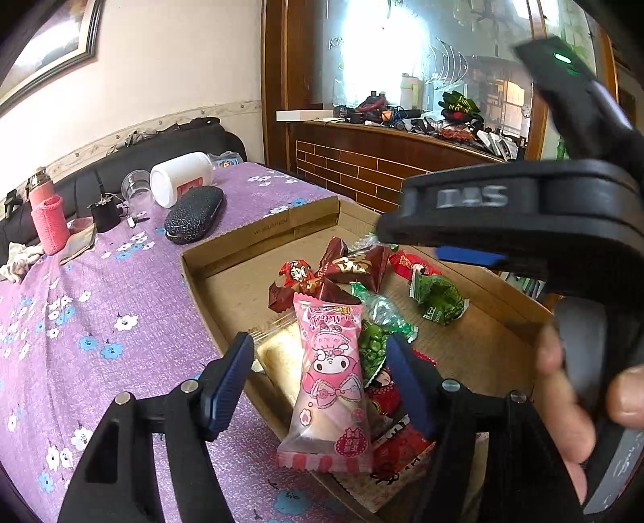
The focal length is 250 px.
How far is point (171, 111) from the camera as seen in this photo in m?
1.121

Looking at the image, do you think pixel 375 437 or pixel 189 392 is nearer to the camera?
pixel 189 392

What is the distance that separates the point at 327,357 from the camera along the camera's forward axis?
0.359ft

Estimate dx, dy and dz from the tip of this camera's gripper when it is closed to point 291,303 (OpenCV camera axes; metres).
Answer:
(-0.020, -0.011, 0.045)

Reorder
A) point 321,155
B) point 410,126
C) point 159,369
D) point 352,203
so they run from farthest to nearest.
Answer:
point 321,155 > point 410,126 > point 352,203 > point 159,369

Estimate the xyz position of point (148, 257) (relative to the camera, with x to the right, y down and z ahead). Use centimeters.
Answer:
(-22.1, -1.7, 26.3)

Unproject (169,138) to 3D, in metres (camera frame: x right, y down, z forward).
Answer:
(-0.874, -0.763, 1.087)

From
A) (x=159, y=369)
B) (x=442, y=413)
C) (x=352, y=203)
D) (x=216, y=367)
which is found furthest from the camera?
(x=352, y=203)

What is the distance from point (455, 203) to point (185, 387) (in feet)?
0.349

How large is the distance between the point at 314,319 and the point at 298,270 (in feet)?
0.309

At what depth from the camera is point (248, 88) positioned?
1368mm

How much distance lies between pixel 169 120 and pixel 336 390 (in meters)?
1.739

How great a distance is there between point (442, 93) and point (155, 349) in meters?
1.089

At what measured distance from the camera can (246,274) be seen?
0.787 ft

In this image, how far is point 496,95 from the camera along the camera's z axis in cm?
52.2

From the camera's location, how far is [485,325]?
0.185 m

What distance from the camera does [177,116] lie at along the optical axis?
116.3 centimetres

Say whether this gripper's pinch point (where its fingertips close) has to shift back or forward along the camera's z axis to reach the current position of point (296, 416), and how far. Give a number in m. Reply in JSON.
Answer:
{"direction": "back", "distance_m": 0.034}

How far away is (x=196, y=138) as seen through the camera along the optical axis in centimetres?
117.2

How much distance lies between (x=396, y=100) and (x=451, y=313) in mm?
1071

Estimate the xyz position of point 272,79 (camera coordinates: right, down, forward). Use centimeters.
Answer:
(-30.1, -121.2, 120.2)

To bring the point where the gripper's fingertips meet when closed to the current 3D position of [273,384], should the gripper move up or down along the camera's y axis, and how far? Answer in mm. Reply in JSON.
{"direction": "down", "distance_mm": 30}

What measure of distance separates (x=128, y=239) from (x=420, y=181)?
0.413 metres

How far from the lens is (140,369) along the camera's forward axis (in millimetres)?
145

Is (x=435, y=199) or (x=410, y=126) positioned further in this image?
(x=410, y=126)

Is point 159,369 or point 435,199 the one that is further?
point 159,369

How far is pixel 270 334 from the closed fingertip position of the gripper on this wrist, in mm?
34
